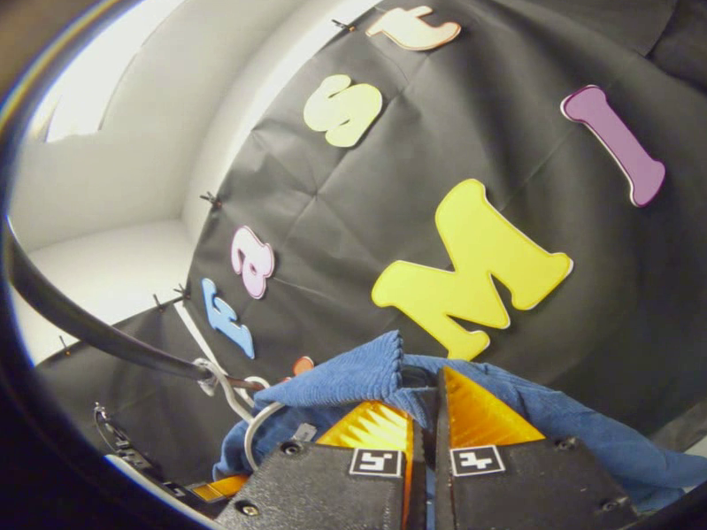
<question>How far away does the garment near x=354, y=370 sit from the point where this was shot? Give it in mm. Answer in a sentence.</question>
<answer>From the lens, the garment near x=354, y=370 is about 137 millimeters away.</answer>
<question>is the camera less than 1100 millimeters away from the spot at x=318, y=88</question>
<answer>yes</answer>
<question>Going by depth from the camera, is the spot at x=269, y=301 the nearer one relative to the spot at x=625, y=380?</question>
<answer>no</answer>
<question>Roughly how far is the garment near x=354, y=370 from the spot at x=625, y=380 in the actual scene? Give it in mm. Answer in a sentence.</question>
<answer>The garment near x=354, y=370 and the spot at x=625, y=380 sit about 659 millimeters from each other.</answer>
